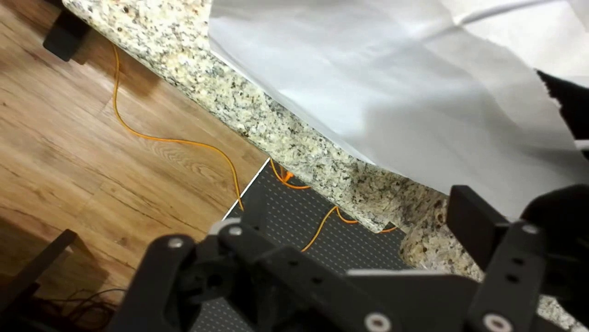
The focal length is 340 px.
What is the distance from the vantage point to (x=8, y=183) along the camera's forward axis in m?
1.160

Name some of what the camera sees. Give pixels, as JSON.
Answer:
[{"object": "bag", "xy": [390, 83]}]

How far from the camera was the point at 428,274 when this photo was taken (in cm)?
9.7

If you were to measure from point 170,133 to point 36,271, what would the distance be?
0.580 metres

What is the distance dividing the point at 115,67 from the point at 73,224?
0.591 meters

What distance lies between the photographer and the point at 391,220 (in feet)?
1.557

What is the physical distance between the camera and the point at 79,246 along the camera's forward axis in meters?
1.251

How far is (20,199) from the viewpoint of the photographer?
1.178m

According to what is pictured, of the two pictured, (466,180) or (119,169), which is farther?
(119,169)

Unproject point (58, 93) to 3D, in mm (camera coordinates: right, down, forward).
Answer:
(-805, -246, 1139)

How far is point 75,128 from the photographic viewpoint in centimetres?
117.2

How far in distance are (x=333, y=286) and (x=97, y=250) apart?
1434 millimetres

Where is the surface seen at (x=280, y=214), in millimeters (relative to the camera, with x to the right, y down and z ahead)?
(-66, 194, 1368)

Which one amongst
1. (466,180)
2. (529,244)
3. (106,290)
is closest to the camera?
(529,244)

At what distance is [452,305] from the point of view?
8.5 cm

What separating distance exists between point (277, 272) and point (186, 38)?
14.79 inches

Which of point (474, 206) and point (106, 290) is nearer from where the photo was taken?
point (474, 206)

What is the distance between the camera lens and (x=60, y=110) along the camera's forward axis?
115.1 cm
